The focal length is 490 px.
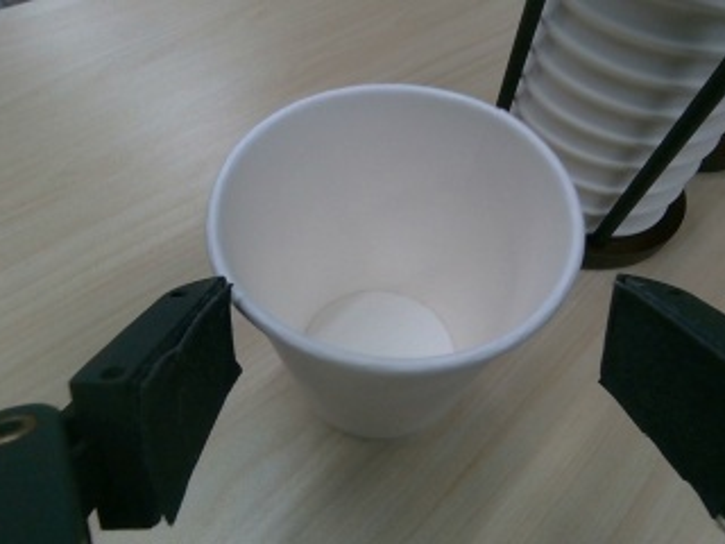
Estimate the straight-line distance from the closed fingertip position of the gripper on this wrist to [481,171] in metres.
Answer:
0.06

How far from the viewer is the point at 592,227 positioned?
8.34 inches

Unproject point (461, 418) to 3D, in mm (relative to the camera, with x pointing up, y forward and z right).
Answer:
(-54, 180, 36)

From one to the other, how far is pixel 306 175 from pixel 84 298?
0.12 m

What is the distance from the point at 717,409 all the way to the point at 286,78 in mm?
283

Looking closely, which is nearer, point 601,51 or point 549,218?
point 549,218

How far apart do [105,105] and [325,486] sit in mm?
233

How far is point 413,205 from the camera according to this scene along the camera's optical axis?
0.558 ft

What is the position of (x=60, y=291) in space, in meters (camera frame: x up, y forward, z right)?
(-0.008, 0.202, -0.124)

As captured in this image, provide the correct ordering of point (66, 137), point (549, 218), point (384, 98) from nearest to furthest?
point (549, 218) < point (384, 98) < point (66, 137)

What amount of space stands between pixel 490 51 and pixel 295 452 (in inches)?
11.19

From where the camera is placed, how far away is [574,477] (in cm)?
17.0

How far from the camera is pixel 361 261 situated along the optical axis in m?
0.19

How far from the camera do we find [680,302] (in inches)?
3.10

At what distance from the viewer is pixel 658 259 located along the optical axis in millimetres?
227

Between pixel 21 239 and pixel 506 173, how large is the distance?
8.09 inches

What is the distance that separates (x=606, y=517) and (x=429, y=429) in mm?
65

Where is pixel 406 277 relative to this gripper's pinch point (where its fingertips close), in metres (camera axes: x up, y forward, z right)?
(0.005, 0.083, 0.006)

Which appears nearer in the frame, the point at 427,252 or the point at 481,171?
the point at 481,171

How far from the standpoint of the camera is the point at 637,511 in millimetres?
165

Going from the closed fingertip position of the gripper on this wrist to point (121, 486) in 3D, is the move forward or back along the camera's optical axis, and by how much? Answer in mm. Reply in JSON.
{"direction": "back", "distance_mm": 48}

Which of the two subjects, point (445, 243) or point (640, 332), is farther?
point (445, 243)

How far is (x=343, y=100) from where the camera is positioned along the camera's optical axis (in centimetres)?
14.3

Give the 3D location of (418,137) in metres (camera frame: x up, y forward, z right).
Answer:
(0.042, 0.152, 0.017)

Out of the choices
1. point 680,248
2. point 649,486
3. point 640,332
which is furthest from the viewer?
point 680,248

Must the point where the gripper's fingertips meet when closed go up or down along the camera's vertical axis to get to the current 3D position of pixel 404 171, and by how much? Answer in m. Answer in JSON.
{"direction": "up", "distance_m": 0.041}

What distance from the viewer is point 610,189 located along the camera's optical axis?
19.4 centimetres
